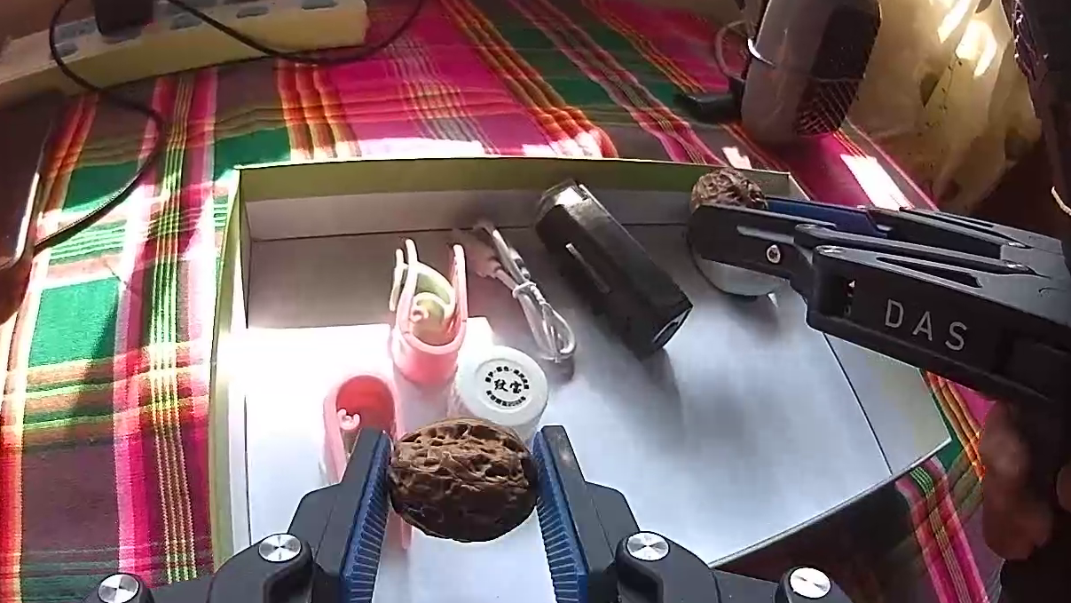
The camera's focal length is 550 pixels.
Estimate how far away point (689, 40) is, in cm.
42.3
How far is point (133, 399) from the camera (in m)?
0.150
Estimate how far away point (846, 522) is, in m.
0.152
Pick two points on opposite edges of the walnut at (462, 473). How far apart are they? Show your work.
Physical size ≈ 2.6 cm
Edges: (462, 418), (462, 541)
Size in pixels = 541 - 418 = 123 px
